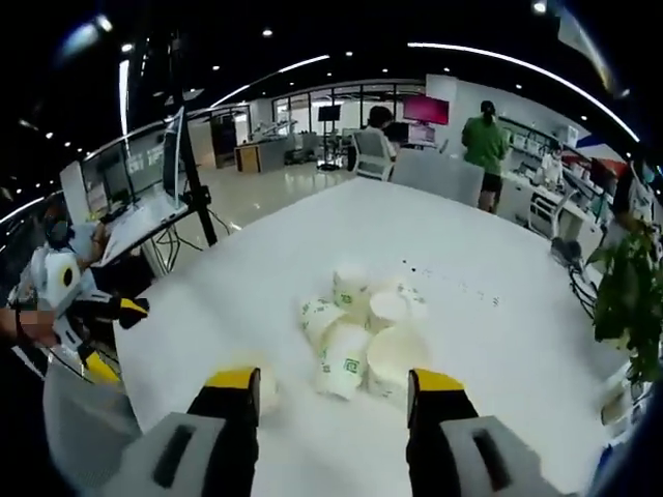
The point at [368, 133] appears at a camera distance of 174.4 cm.
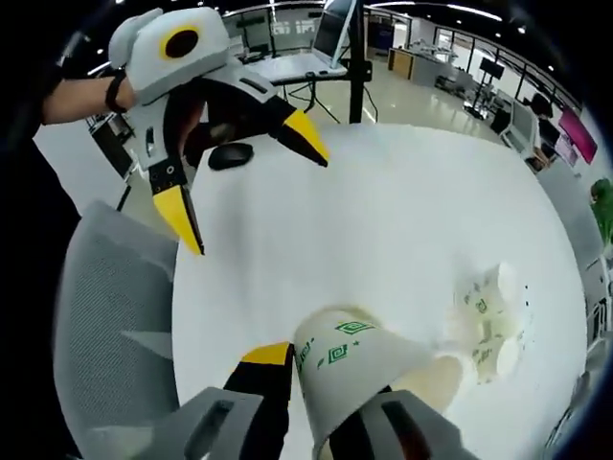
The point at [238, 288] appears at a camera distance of 24.2 cm.
